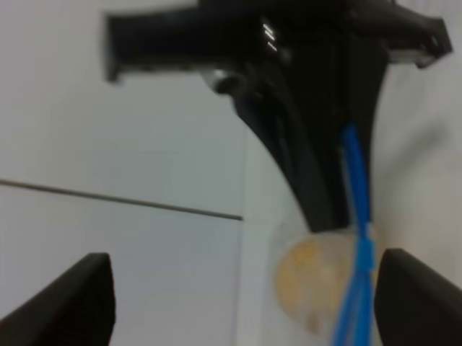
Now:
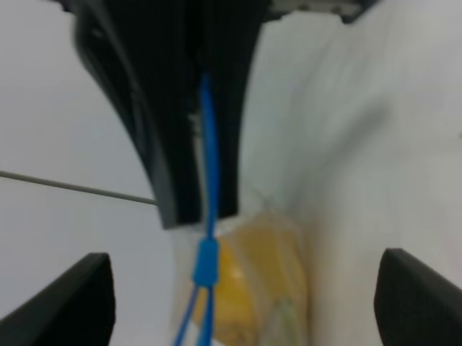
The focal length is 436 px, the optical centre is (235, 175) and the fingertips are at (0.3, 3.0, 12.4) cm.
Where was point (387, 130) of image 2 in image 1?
[443, 147]
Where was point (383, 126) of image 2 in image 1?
[440, 144]
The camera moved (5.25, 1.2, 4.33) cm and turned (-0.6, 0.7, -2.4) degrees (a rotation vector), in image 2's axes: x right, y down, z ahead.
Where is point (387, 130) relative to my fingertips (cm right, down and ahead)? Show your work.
Match in image 1: (443, 147)
Lens distortion: small
Corrected for the turn = (443, 147) rotated by (0.6, -0.7, 2.4) degrees = (438, 151)
Parallax in x = 438 − 387 = 51 px
Pixels from centre = 438 − 235 = 203 px
Depth = (focal length × move right − pixels from centre × move ahead) ÷ parallax = (436 × 5.25 − 203 × 4.33) ÷ 51 = (2289 − 878.99) ÷ 51 = 1410.01 ÷ 51 = 27.6 cm
Right of the camera = (x − centre x) × depth ÷ focal length = (387 − 235) × 27.6 ÷ 436 = 9.6 cm
Down from the camera = (y − centre y) × depth ÷ focal length = (130 − 175) × 27.6 ÷ 436 = -2.8 cm
Offset = (right, down, depth) − fingertips = (9.6, -2.8, 27.6) − (0.3, 3.0, 12.4) = (9.3, -5.8, 15.2) cm
Would closing now pinch that exact spot? no
